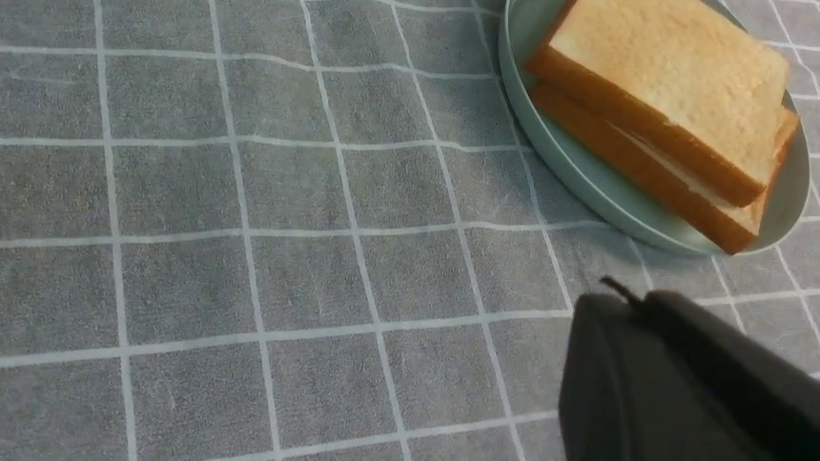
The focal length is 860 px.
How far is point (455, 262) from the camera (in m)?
0.356
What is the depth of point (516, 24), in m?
0.435
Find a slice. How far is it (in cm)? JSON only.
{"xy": [643, 52], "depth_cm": 41.0}
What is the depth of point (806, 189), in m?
0.442
